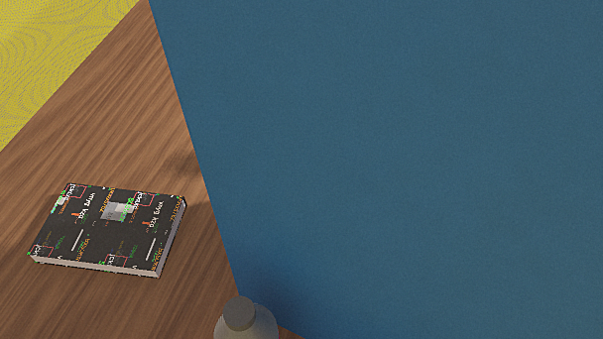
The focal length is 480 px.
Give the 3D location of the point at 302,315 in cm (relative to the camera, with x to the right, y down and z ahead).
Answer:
(0.2, 17.1, 56.3)

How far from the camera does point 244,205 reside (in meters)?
0.43

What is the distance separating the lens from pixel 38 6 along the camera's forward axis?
88.19 inches

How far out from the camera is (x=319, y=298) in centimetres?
50.1

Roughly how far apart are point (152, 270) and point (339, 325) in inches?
11.06

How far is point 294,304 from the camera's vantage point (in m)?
0.55

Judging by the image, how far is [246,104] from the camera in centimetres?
32.0

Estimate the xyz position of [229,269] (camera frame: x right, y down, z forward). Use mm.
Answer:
(-101, 141, 688)

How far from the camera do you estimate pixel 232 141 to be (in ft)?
1.18

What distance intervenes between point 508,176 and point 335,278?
0.756 ft

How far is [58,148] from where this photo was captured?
83.9cm

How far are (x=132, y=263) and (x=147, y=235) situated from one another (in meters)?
0.04

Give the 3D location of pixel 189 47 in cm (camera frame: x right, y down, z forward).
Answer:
(-6.9, -7.6, 30.5)

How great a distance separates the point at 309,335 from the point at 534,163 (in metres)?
0.44

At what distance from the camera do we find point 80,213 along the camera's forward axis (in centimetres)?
72.6

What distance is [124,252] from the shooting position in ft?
2.24
